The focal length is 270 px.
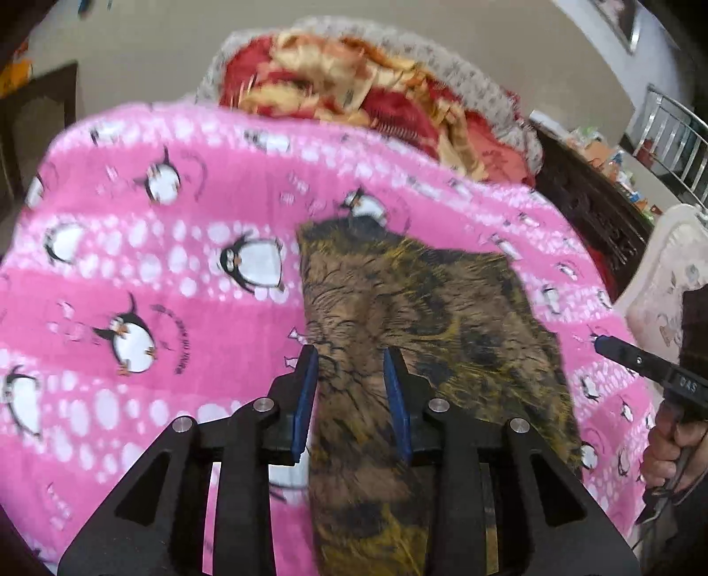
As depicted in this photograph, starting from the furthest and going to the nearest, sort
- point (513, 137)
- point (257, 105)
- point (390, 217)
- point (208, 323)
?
point (513, 137), point (257, 105), point (390, 217), point (208, 323)

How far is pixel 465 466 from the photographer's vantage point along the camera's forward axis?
5.2 centimetres

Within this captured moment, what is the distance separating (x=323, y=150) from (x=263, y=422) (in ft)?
0.894

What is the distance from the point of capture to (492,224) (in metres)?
0.339

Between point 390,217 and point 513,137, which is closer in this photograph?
point 390,217

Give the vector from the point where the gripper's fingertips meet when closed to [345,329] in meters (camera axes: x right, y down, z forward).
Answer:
(-0.002, -0.010, 0.044)

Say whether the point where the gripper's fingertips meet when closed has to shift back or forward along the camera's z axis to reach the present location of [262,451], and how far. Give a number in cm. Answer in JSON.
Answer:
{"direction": "back", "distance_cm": 6.8}

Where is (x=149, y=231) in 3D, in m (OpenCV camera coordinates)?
(-0.165, -0.049, 0.177)

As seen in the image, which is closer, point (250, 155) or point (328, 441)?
point (328, 441)

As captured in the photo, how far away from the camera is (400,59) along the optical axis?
624 mm

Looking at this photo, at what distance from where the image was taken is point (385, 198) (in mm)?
264

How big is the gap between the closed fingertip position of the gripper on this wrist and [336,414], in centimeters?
3.9

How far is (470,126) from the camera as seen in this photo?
0.770m

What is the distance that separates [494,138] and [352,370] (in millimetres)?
1061

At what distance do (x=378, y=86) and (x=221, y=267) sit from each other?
0.663m

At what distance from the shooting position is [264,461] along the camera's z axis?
0.061 m

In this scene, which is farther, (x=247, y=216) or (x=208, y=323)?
(x=247, y=216)

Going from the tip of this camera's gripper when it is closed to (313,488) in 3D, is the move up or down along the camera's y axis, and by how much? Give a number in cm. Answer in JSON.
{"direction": "down", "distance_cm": 7.3}

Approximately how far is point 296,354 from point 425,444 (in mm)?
129

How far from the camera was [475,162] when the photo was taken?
29.51 inches

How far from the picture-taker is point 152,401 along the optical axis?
125 millimetres

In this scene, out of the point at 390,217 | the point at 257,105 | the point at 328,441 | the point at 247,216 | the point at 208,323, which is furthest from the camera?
the point at 257,105

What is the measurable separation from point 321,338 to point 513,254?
273mm

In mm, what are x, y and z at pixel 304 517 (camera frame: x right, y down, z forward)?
(-25, 126, 112)

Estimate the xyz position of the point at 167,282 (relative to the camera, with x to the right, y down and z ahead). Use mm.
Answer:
(-136, -6, 171)

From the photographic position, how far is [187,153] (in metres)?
0.197

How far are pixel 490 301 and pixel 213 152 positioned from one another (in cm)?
28.6
